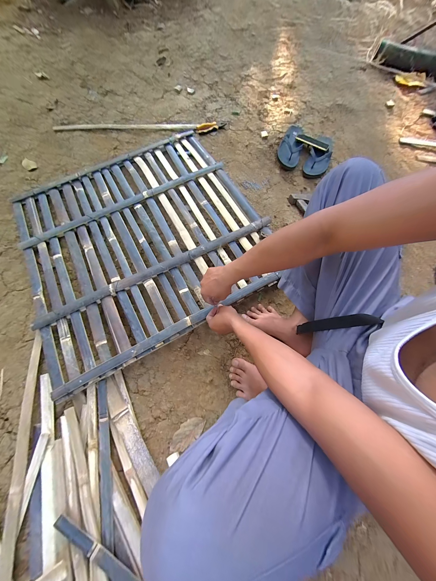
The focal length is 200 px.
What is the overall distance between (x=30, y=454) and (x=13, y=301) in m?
0.51

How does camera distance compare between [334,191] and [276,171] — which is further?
[276,171]

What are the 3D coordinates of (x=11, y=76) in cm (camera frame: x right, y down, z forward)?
(-136.5, -141.4, 129.1)

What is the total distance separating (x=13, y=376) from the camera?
2.098ft

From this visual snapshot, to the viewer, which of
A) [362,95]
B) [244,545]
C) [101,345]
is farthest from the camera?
[362,95]

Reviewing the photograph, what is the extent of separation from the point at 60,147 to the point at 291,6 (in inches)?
88.09

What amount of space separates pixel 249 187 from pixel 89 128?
3.114ft

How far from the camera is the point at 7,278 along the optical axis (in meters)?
0.76

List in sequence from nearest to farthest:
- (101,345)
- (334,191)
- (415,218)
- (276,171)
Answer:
(415,218) < (334,191) < (101,345) < (276,171)

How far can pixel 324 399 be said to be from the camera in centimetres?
24.8

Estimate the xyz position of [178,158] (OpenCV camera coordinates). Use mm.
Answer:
(-191, -638, 941)

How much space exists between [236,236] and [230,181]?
32.1 cm

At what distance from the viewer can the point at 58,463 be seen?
0.52m

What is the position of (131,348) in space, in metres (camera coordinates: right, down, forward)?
(-0.269, 0.181, 0.606)

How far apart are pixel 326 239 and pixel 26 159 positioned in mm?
1436

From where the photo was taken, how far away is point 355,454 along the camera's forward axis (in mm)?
187

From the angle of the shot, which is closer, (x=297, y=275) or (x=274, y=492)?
(x=274, y=492)

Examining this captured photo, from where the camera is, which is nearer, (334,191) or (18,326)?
(334,191)

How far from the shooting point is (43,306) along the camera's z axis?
680 mm

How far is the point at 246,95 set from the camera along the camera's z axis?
1183 mm

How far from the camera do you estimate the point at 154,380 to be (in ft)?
2.08

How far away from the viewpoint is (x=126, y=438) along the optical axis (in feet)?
1.83

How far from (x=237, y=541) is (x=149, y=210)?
3.056ft
